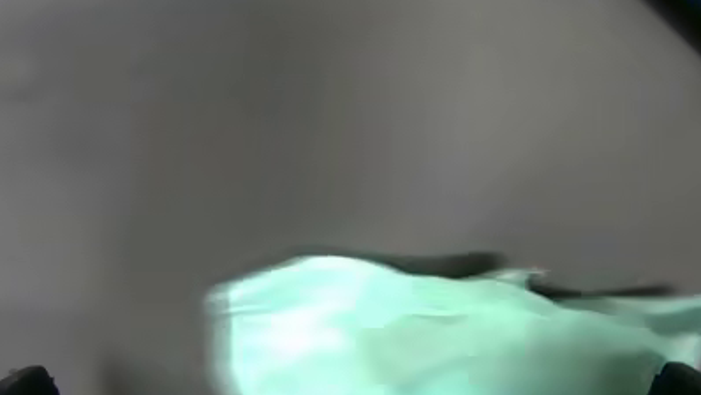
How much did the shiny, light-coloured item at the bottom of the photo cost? Can't tell from the photo.
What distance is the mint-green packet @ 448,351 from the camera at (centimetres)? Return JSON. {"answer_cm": 9.9}
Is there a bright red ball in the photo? No, there is no bright red ball in the photo.
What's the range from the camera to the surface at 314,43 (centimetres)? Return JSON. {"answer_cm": 9.4}
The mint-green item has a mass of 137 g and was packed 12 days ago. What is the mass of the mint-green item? The mint-green item has a mass of 137 g.
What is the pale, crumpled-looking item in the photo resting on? It is resting on a plain grey surface.
